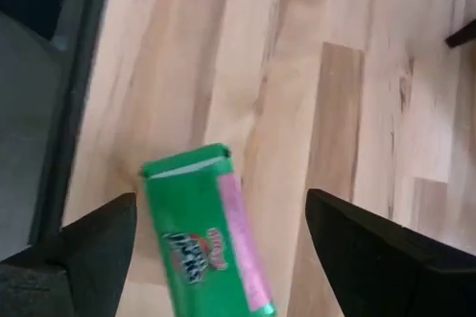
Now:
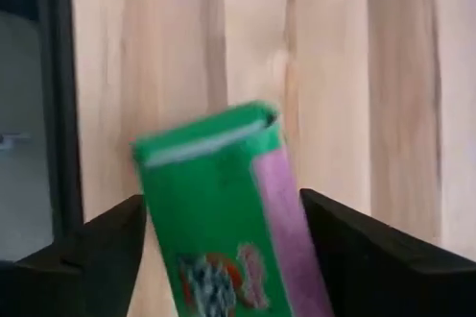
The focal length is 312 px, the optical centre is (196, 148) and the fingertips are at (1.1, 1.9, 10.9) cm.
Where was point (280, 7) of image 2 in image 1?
[256, 83]
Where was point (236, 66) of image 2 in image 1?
[215, 120]
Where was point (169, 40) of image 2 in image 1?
[168, 89]
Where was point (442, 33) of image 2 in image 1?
[362, 129]
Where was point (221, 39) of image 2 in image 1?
[208, 98]
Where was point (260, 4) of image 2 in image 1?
[242, 78]
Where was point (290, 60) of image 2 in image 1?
[256, 125]
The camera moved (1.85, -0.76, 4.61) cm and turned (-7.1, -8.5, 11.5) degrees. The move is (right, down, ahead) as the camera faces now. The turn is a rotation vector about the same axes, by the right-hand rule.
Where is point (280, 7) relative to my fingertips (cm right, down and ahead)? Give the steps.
Same point in image 1: (256, 83)
Lens distortion: small, but there's too little parallax to triangulate reliably
Depth by eye ≈ 19.3 cm
Right of the camera = (x − centre x) × depth ÷ focal length = (280 − 196) × 19.3 ÷ 312 = 5.2 cm
Down from the camera = (y − centre y) × depth ÷ focal length = (7 − 148) × 19.3 ÷ 312 = -8.7 cm
From the fingertips = (right, down, depth) − fingertips = (5.2, -8.7, 19.3) − (1.1, 1.9, 10.9) = (4.1, -10.6, 8.4) cm
Between the fingers? no
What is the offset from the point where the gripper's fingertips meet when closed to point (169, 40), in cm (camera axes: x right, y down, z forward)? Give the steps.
Same point in image 1: (168, 89)
Lens distortion: small
With the camera's turn undone = (168, 89) rotated by (7.1, 8.5, -11.5) degrees = (199, 51)
Shift in x = 199 − 169 = 30 px
Pixels from centre = 199 − 196 = 3 px
Depth = (focal length × move right − pixels from centre × move ahead) ÷ shift = (312 × 1.85 − 3 × 4.61) ÷ 30 = (577.2 − 13.83) ÷ 30 = 563.37 ÷ 30 = 18.8 cm
Right of the camera = (x − centre x) × depth ÷ focal length = (169 − 196) × 18.8 ÷ 312 = -1.6 cm
Down from the camera = (y − centre y) × depth ÷ focal length = (40 − 148) × 18.8 ÷ 312 = -6.5 cm
From the fingertips = (right, down, depth) − fingertips = (-1.6, -6.5, 18.8) − (1.1, 1.9, 10.9) = (-2.7, -8.4, 7.9) cm
Between the fingers? no
